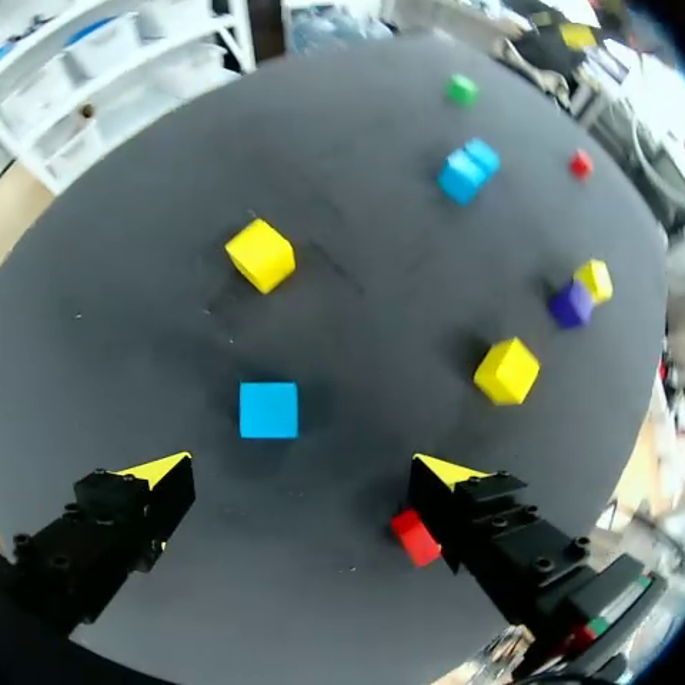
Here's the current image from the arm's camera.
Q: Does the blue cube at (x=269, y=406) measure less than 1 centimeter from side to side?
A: no
